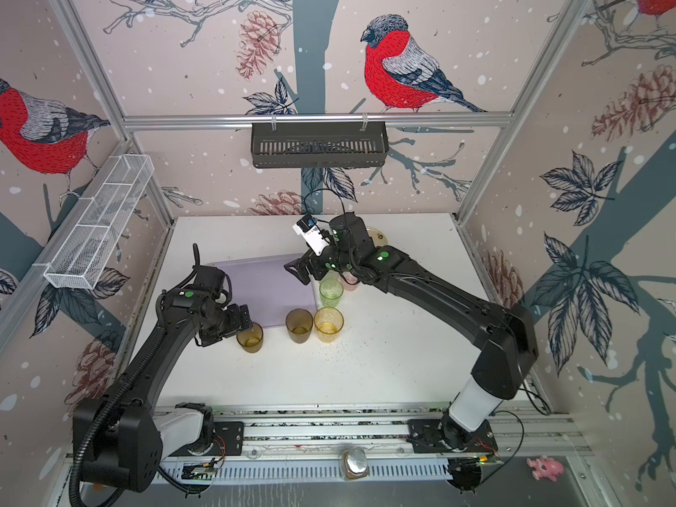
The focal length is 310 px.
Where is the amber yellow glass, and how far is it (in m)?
(328, 321), 0.929 m
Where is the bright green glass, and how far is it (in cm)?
(330, 291), 98.9 cm
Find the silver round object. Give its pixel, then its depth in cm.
(353, 465), 62.3 cm
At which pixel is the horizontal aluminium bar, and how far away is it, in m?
(252, 121), 0.926 m
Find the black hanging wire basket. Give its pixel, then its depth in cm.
(318, 146), 105.9 cm
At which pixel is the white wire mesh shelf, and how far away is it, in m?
(98, 220), 0.797 m
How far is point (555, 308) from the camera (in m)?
0.804
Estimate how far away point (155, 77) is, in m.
0.862
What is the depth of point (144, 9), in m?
0.754
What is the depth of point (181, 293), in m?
0.588
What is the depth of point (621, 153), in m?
0.624
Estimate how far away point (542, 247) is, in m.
0.827
